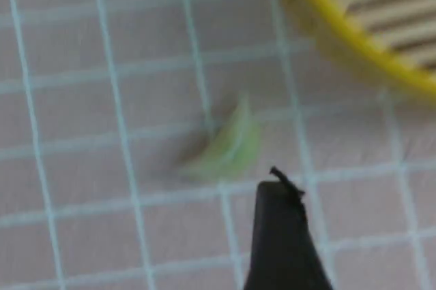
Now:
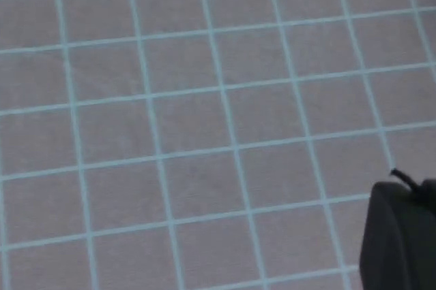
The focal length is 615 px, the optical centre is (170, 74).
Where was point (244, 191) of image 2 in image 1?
out of view
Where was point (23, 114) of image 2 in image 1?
out of view
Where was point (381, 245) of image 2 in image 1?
on the gripper
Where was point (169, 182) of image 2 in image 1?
out of view
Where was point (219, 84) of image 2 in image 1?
out of view
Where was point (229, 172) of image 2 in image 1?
out of view
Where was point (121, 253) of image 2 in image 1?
out of view
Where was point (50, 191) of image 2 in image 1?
out of view
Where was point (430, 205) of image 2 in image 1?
on the gripper
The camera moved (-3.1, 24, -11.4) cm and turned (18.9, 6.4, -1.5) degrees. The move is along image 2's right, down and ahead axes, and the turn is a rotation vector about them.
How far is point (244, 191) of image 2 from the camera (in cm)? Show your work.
Match in image 1: out of view, so can't triangulate
Depth ≈ 37.0 cm
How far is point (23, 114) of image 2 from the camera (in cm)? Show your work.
Match in image 1: out of view, so can't triangulate
Depth ≈ 37.6 cm
